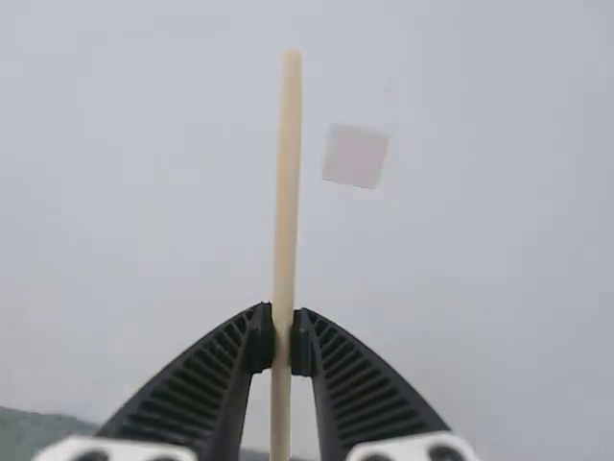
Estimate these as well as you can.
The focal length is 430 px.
Q: Which sits in front relative to the camera, the spot at 414,132 or the spot at 343,374?
A: the spot at 343,374
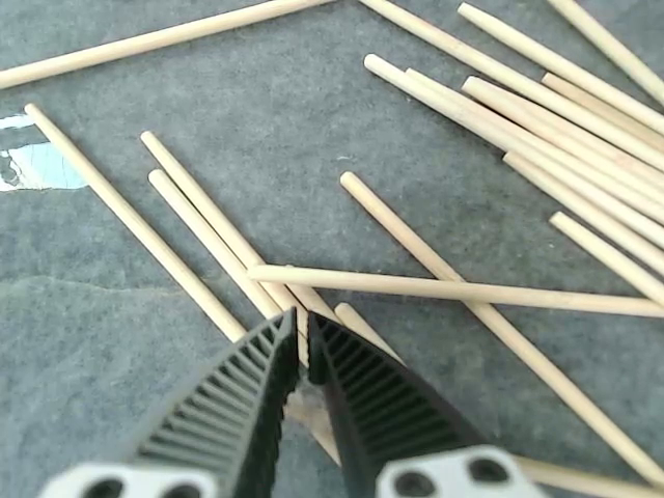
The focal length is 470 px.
Q: Which sits in front relative to the camera, the spot at 102,381 or the spot at 203,106?
A: the spot at 102,381
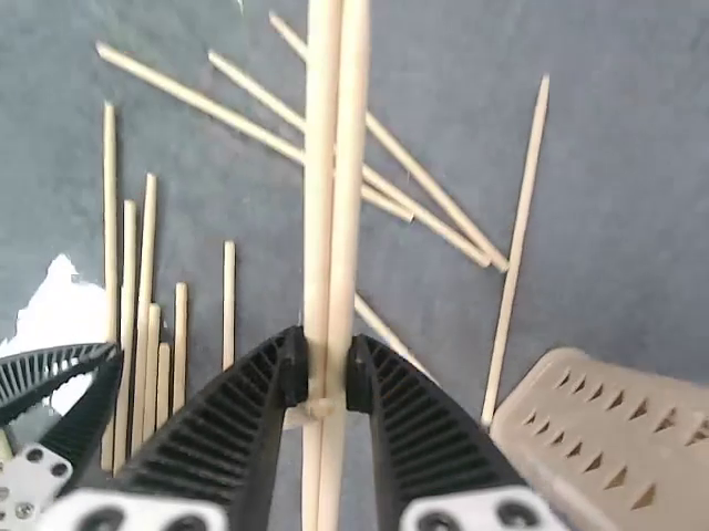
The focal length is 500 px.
Q: Which sits in front relative to the camera, the spot at 280,224 or the spot at 319,153?
A: the spot at 319,153
